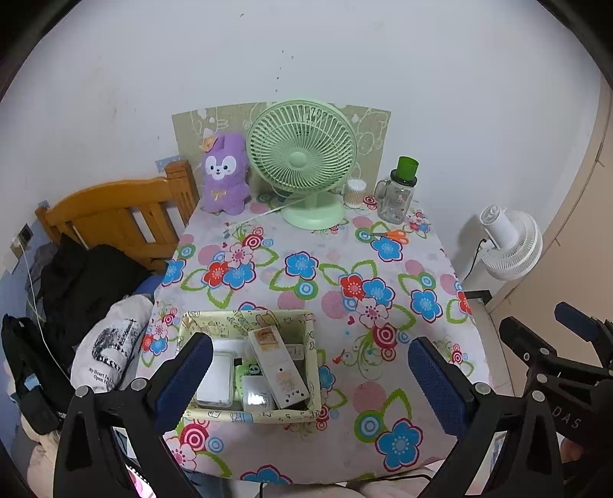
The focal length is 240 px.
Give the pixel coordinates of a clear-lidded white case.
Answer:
(215, 379)

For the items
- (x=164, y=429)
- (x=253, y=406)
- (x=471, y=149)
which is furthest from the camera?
(x=471, y=149)

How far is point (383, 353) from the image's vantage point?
396 millimetres

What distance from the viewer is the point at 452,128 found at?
1.708ft

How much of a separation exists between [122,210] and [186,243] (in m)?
0.400

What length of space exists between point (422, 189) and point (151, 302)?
984 millimetres

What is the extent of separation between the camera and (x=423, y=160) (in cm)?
62.1

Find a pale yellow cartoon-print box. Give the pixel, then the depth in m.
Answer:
(250, 415), 0.238 m

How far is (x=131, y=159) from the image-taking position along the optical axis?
21.30 inches

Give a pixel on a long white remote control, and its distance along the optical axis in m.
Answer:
(278, 370), 0.299 m

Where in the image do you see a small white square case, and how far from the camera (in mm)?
(258, 397), 292 mm

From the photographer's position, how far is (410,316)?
0.446 m

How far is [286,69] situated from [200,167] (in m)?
0.382

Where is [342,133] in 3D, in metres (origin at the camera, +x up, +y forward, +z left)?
(0.241, 0.374, -0.060)

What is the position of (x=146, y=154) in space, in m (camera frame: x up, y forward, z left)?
(0.352, 0.543, 0.507)

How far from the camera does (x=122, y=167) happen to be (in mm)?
553

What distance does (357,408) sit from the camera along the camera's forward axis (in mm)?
331

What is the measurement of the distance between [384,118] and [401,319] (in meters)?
0.519

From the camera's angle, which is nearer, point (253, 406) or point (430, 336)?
point (253, 406)

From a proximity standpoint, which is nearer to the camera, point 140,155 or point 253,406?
point 253,406

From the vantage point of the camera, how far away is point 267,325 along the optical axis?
1.153 feet
